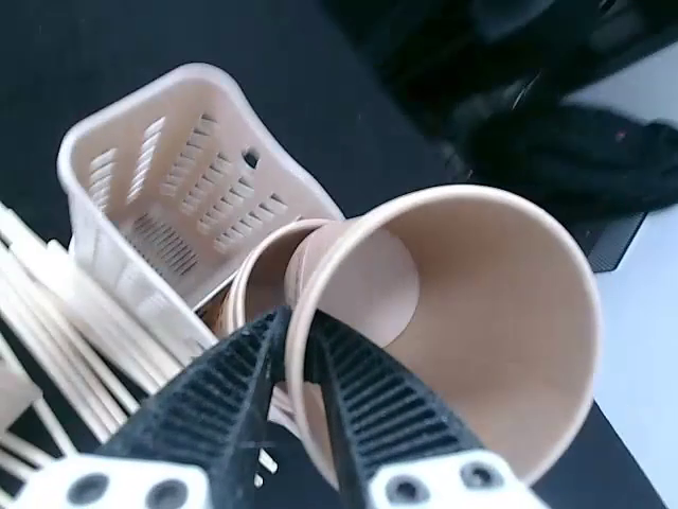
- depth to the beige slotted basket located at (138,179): 283mm.
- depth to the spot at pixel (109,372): 292mm.
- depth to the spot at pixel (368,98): 422mm.
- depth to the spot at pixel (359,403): 96mm.
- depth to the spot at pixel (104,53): 329mm.
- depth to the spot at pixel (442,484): 75mm.
